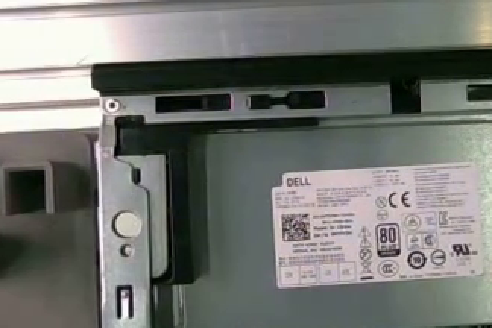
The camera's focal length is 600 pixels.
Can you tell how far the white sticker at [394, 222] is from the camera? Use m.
0.224

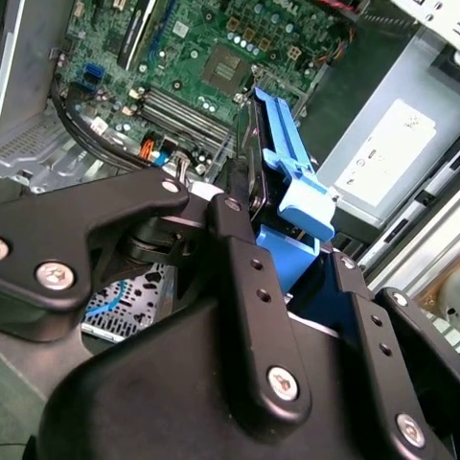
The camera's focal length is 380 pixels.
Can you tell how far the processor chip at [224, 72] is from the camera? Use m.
0.396

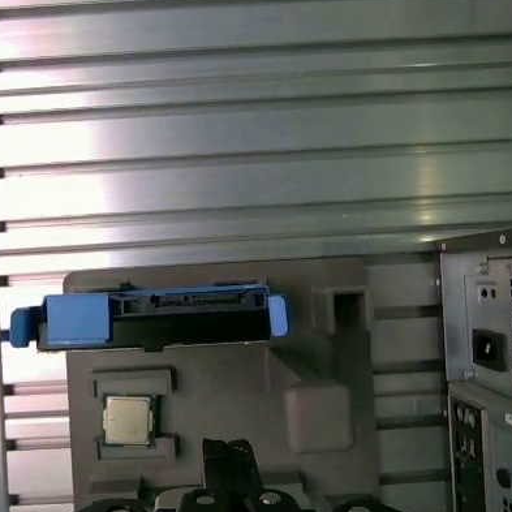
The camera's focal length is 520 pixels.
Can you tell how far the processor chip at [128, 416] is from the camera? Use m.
0.353

